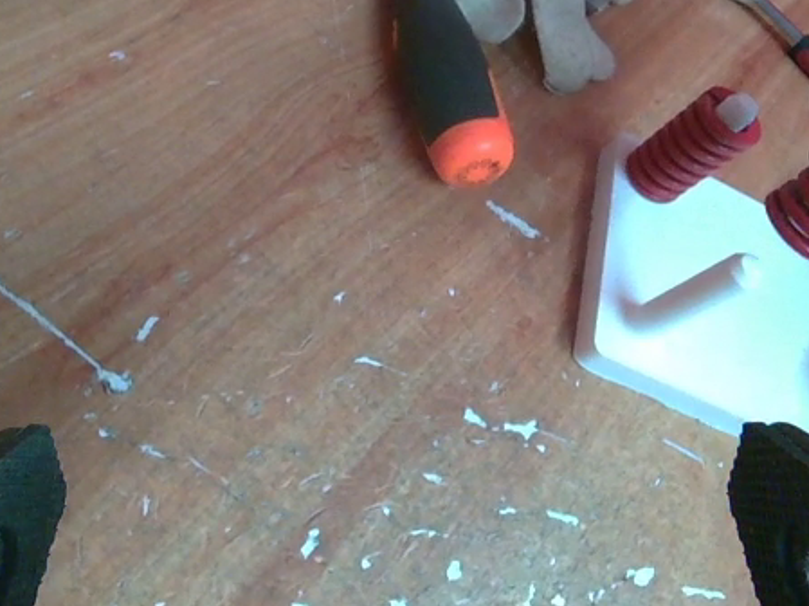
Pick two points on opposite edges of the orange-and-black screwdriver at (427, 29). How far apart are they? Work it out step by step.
True size ≈ 3.1 cm
Endpoints: (395, 40), (463, 17)
Size in the image = √((463 - 395)² + (40 - 17)²) = 72 px
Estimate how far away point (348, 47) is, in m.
0.319
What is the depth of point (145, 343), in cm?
22.6
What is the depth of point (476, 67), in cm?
28.9
